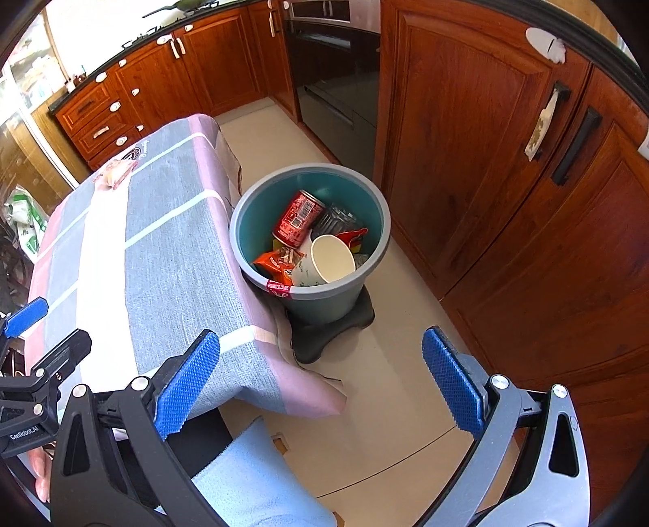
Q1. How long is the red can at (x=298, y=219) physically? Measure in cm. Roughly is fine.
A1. 9 centimetres

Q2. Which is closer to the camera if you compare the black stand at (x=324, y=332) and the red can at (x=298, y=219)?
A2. the red can

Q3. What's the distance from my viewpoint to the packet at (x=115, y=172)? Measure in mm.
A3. 365 millimetres

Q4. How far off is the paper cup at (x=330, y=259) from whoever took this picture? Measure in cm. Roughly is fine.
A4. 34 centimetres

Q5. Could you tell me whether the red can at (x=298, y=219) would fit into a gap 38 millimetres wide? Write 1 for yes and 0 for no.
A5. 0

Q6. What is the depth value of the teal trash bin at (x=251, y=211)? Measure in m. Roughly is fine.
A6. 0.39 metres

